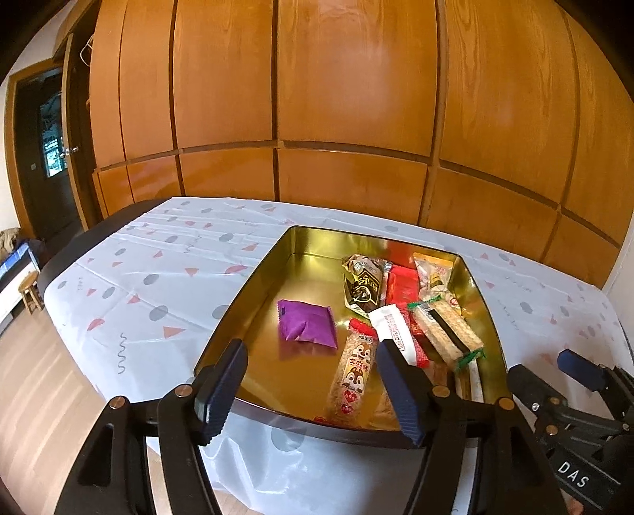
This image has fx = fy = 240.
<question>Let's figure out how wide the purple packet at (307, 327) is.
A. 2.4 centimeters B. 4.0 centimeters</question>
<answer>B</answer>
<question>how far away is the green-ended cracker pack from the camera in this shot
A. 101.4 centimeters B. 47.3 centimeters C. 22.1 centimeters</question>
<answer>C</answer>
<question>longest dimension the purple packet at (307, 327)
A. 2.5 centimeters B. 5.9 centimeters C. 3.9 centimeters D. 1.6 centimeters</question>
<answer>B</answer>
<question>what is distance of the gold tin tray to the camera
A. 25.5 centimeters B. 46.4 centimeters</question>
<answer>A</answer>
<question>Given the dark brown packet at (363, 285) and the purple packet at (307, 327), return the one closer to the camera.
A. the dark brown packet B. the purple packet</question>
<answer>B</answer>
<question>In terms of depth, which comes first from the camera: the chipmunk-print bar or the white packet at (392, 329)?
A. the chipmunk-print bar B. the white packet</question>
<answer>A</answer>
